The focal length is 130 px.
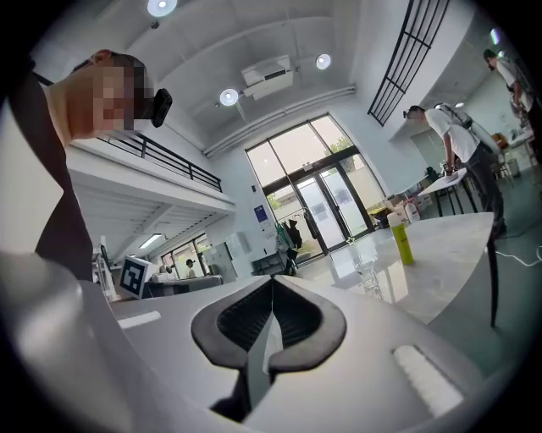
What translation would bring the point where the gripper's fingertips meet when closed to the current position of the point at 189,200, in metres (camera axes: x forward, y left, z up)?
(2.066, 1.584, 0.283)

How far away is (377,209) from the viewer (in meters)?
3.180

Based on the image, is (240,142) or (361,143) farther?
(240,142)

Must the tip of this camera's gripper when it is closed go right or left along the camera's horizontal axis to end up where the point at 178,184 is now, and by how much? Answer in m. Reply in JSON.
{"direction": "left", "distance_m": 1.722}

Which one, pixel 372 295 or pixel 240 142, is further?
pixel 240 142

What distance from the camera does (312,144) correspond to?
13.010ft

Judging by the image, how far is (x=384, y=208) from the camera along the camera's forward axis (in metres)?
2.951

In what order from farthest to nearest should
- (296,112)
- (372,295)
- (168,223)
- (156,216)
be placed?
(296,112) > (168,223) > (156,216) > (372,295)

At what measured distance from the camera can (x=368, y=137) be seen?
3.237 meters

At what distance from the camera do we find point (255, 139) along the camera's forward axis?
4.087m

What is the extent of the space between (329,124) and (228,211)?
4.688 meters

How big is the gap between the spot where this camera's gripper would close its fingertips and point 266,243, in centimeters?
355.2

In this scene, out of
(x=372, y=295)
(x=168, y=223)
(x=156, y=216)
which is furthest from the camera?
(x=168, y=223)

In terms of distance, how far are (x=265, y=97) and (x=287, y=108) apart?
1.029 m

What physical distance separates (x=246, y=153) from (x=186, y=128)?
2139 millimetres

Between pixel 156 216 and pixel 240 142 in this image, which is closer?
pixel 156 216

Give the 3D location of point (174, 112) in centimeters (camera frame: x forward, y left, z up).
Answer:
(256.8, 284.5, 293.2)

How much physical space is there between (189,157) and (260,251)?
339.9cm

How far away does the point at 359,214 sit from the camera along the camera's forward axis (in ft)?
11.159

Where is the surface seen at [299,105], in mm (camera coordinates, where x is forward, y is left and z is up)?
(3544, -892, 3666)

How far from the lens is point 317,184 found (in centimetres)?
378.5

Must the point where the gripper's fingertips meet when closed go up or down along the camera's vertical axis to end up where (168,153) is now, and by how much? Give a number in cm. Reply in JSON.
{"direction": "up", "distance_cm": 135.6}

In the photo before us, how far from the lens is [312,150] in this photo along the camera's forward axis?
12.913 feet

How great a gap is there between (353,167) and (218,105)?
4.784 meters

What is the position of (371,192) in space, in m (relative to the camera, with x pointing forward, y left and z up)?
(3.360, -3.031, 0.636)

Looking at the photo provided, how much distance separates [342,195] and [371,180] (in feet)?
3.704

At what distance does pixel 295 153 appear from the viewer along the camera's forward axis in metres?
4.053
